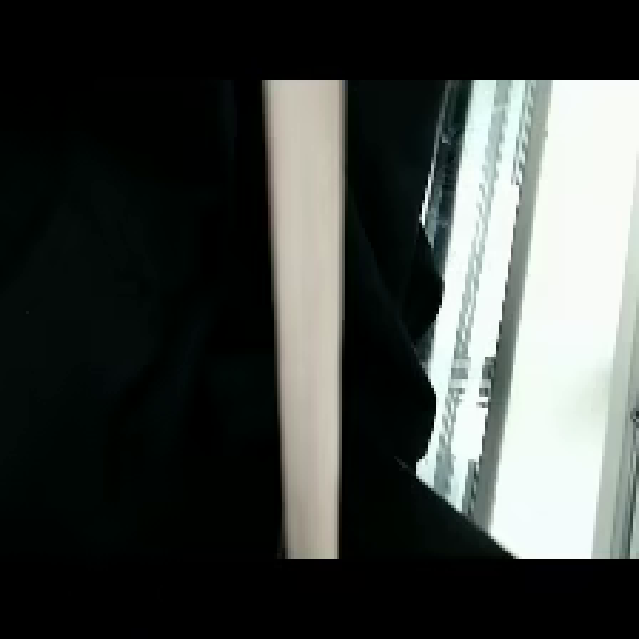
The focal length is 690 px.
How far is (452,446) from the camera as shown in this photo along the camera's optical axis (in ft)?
1.117

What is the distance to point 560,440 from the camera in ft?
1.162

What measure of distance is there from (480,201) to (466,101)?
54mm

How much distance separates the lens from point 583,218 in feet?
1.225

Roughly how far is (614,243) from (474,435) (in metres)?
0.136

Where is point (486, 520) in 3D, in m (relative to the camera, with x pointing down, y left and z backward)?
(0.094, -0.093, -0.340)

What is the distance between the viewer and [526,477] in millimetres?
347

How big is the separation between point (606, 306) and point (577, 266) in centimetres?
2.7

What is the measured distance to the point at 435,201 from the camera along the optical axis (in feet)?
1.162

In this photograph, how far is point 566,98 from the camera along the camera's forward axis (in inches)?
14.92

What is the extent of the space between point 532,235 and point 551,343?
59 millimetres

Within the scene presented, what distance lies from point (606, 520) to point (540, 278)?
13.1 cm

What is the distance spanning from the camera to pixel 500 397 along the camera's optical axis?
349 millimetres

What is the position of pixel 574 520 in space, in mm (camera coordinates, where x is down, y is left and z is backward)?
(98, -142, -351)

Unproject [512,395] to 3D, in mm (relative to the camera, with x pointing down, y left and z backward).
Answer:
(33, -110, -351)

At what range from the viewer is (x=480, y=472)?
342mm

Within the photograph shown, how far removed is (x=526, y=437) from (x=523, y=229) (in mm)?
110

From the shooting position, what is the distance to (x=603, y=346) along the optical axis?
1.206 ft
